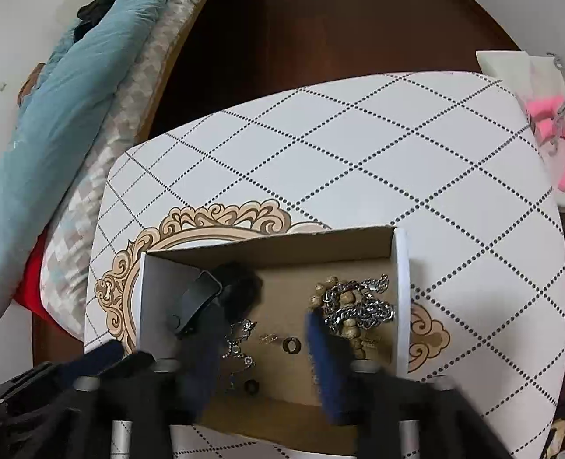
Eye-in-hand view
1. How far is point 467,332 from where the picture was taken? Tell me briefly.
The range from the camera to point 467,332 is 5.8 inches.
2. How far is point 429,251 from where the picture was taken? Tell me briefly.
The range from the camera to point 429,251 is 6.9 inches.
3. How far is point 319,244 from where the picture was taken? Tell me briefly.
The range from the camera to point 319,244 is 6.1 inches.
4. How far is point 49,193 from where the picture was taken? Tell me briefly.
The range from the camera to point 49,193 is 13.2 inches.
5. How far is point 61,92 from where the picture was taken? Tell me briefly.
The range from the camera to point 61,92 is 12.7 inches.
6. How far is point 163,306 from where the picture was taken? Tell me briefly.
The range from the camera to point 163,306 is 7.5 inches.
